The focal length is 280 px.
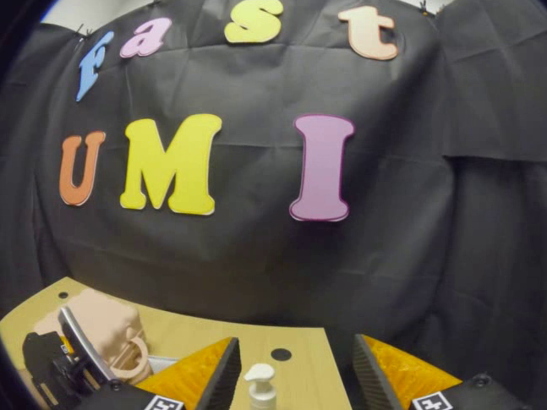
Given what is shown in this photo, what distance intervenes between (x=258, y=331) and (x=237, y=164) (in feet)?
1.82

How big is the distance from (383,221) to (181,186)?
591mm

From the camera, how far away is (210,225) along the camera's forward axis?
756 millimetres

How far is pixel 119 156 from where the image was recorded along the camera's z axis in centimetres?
79.7

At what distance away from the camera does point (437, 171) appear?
762mm

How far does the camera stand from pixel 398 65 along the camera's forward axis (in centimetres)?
72.3

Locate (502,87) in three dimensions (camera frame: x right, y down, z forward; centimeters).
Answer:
(61.9, -41.3, 51.1)

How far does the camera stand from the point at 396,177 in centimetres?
76.1

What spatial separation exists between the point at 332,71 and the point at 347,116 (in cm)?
17.4

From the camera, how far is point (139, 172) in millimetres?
767

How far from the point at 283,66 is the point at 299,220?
1.703 ft

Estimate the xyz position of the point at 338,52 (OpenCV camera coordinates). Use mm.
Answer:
(187, -547, 730)

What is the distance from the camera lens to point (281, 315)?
0.78 meters

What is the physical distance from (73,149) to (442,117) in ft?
4.14

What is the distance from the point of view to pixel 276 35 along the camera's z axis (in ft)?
2.40

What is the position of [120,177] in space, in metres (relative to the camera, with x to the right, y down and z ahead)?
(-0.493, -0.118, 0.799)

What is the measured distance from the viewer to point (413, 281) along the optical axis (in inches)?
30.36

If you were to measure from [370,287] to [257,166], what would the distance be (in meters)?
0.52
